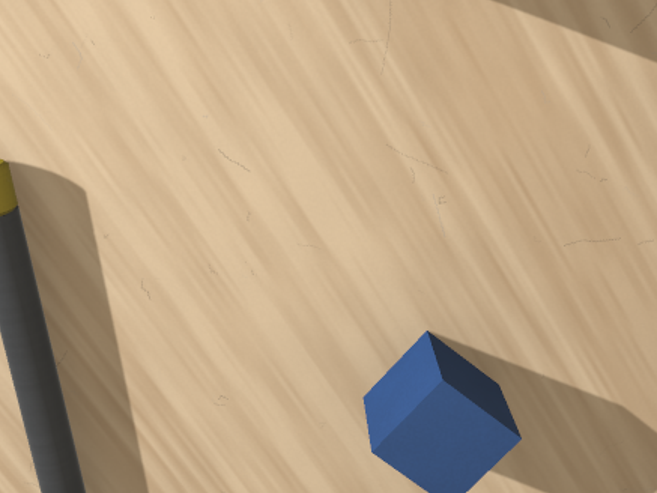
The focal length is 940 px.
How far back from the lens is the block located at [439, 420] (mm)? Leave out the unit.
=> 230
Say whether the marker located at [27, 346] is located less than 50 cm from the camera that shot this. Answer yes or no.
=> yes
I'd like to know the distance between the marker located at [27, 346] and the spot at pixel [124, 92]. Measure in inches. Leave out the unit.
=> 2.7
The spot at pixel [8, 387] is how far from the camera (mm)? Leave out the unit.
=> 251
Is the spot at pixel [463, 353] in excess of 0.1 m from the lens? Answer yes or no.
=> yes
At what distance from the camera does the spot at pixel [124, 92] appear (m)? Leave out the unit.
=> 0.223
